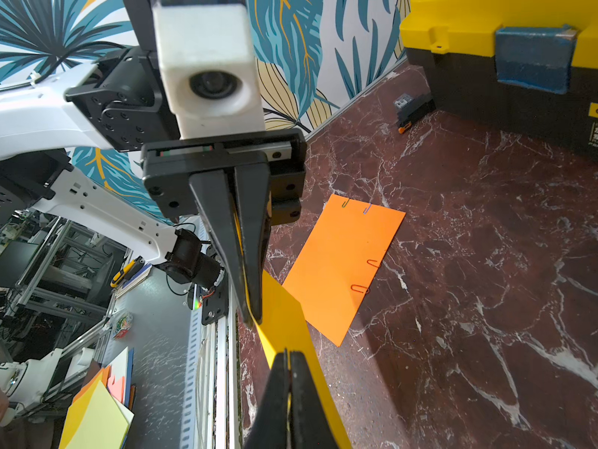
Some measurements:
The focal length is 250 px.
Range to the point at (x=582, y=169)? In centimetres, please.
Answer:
approx. 29.9 centimetres
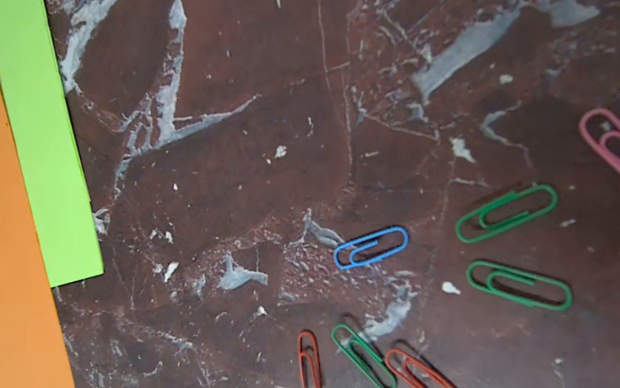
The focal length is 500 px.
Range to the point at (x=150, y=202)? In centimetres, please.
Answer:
approx. 22.6 centimetres
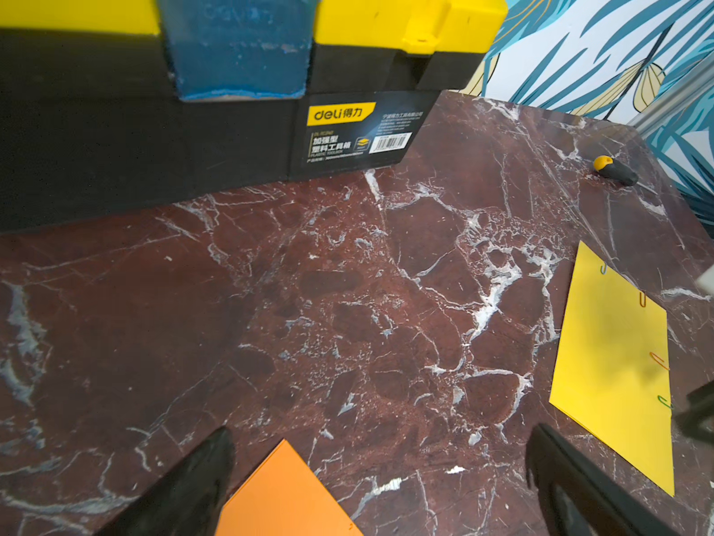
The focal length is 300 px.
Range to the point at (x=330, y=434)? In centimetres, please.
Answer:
approx. 20.6 centimetres
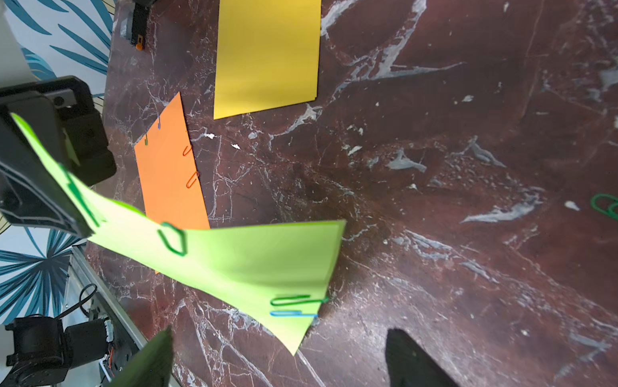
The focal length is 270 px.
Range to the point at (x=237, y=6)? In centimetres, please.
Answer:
approx. 30.6 centimetres
